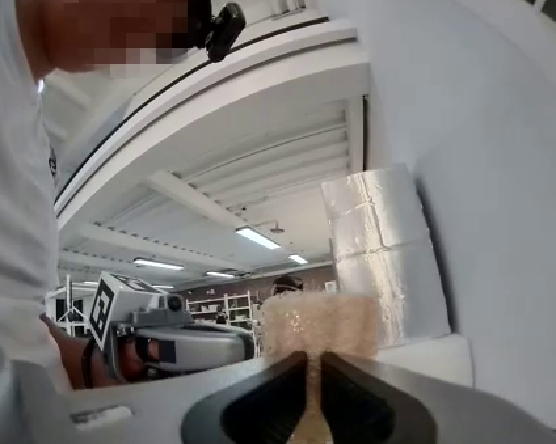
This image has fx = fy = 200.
**Compared to the spot at 333,335, how much farther from the lens is the spot at 442,274 (mm)? Reply in plain English.**
The camera's distance to the spot at 442,274 is greater than its distance to the spot at 333,335 by 463 millimetres.

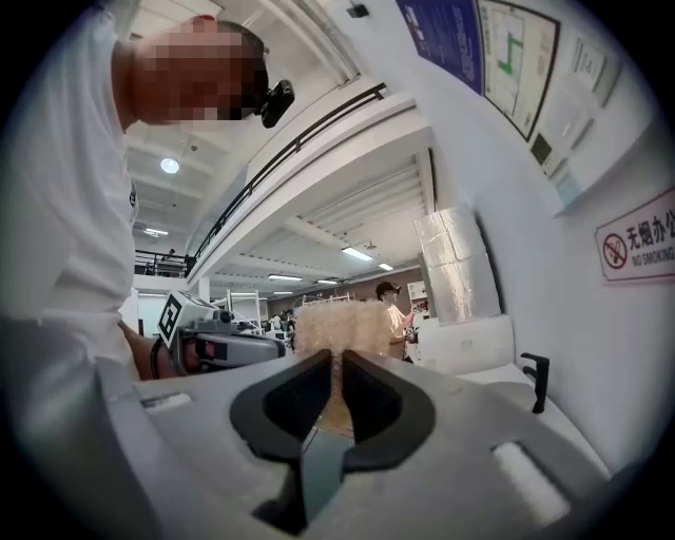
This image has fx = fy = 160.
**Compared to the spot at 435,139, how much farther from the lens is the spot at 265,222 (mm)? Reply in plain English.**
The camera's distance to the spot at 265,222 is greater than its distance to the spot at 435,139 by 1024 millimetres.

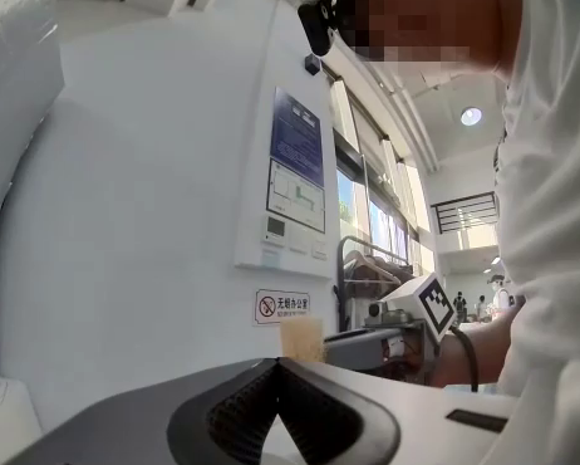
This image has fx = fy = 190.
**Compared to the spot at 221,213, how much farther from the lens is the spot at 398,165 (mm)? Reply in plain English.**
The camera's distance to the spot at 398,165 is greater than its distance to the spot at 221,213 by 3759 millimetres.

